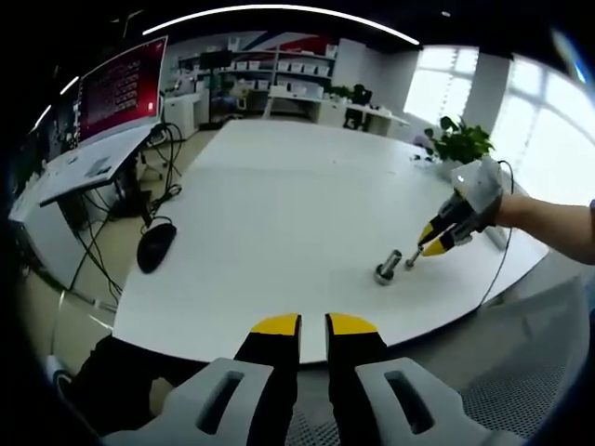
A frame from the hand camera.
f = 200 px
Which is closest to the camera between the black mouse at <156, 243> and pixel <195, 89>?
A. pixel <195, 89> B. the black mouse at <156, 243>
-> B.
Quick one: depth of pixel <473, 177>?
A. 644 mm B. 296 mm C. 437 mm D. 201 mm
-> D.
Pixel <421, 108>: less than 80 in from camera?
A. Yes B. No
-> B.
